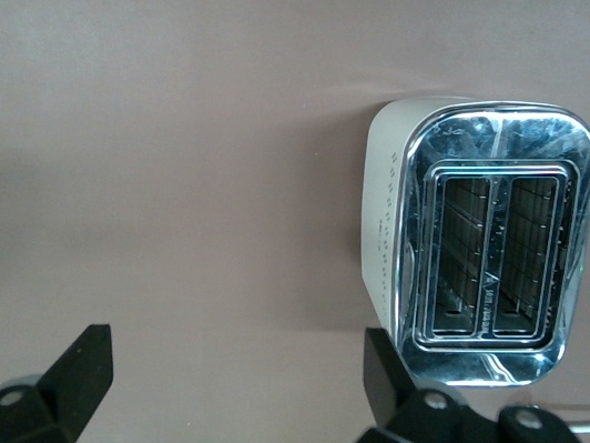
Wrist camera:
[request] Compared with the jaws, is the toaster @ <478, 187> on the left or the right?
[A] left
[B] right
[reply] [B] right
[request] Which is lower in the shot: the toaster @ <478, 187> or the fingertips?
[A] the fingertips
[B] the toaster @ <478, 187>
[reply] [A] the fingertips
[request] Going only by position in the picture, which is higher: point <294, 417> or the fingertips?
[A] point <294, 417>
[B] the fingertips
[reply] [B] the fingertips
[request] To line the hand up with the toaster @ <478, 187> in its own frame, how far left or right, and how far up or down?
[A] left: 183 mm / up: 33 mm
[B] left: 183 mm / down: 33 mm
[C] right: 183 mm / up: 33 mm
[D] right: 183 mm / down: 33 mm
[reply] [C] right: 183 mm / up: 33 mm
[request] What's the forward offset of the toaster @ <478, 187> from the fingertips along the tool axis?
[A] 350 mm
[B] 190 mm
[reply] [B] 190 mm
